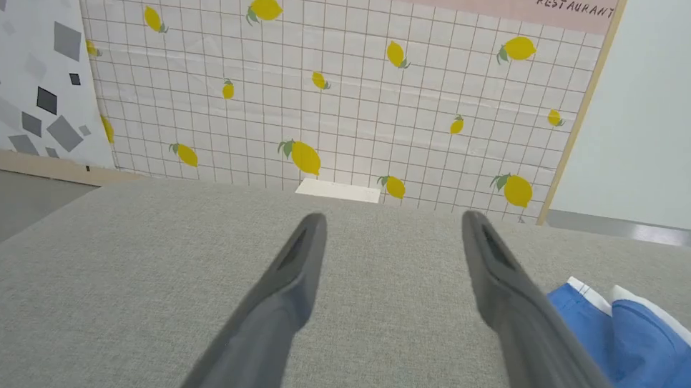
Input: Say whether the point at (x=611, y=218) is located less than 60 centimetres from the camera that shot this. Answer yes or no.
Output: no
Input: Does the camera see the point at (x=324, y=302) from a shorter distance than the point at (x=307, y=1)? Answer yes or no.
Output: yes
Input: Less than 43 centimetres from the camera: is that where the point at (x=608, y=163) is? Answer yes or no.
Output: no
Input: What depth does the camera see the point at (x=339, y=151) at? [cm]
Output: roughly 95.6 centimetres
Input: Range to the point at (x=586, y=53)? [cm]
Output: roughly 74.9 centimetres
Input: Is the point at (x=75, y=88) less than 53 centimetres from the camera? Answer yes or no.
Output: no
